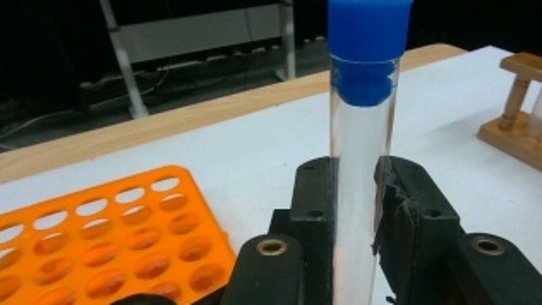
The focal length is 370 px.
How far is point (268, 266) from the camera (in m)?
0.067
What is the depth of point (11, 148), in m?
1.461
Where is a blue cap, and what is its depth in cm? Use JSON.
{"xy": [366, 14], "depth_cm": 5.7}
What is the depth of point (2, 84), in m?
1.513
